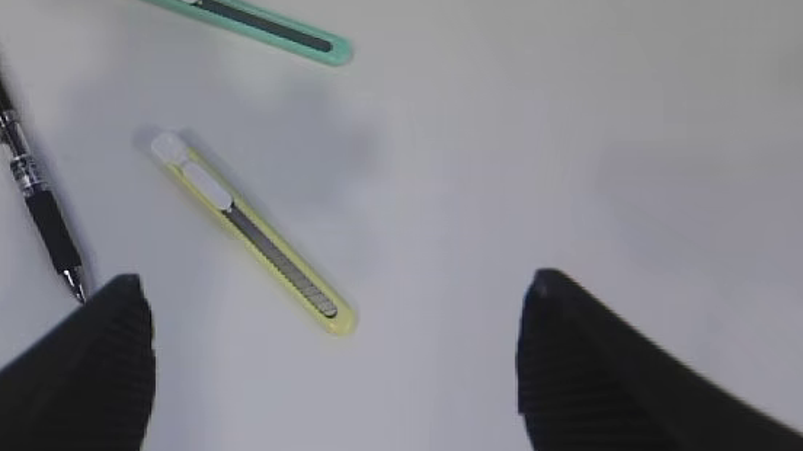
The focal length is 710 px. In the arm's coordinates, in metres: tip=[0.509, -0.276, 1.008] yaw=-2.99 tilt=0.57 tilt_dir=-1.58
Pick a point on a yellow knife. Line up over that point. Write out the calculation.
Yellow knife: at (249, 232)
Going straight down, the gripper lands at: (278, 260)
Offset right in the picture ≈ -0.013 m
Offset up in the picture ≈ 0.013 m
Picture right, in the arm's axes = (cos(yaw), sin(yaw)) = (cos(-2.99), sin(-2.99)) = (-0.989, -0.151)
Picture up, in the arm's axes = (-sin(yaw), cos(yaw)) = (0.151, -0.989)
Move = offset right × picture right + offset up × picture up = -0.013 × (-0.989, -0.151) + 0.013 × (0.151, -0.989) = (0.015, -0.011) m
New position = tip + move = (0.509, -0.276) + (0.015, -0.011) = (0.524, -0.287) m
Length of the move = √(0.015² + (-0.011)²) = 0.019 m
Lined up to begin with (within 0.02 m)? 0.019 < 0.02, so yes
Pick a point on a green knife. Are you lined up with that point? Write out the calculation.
Green knife: at (229, 15)
Going straight down, the gripper lands at: (278, 260)
Offset right in the picture ≈ -0.024 m
Offset up in the picture ≈ 0.122 m
Picture right, in the arm's axes = (cos(yaw), sin(yaw)) = (cos(-2.99), sin(-2.99)) = (-0.989, -0.151)
Picture up, in the arm's axes = (-sin(yaw), cos(yaw)) = (0.151, -0.989)
Move = offset right × picture right + offset up × picture up = -0.024 × (-0.989, -0.151) + 0.122 × (0.151, -0.989) = (0.042, -0.117) m
New position = tip + move = (0.509, -0.276) + (0.042, -0.117) = (0.551, -0.393) m
Length of the move = √(0.042² + (-0.117)²) = 0.124 m
Lined up (within 0.02 m)? 0.124 ≥ 0.02, so no
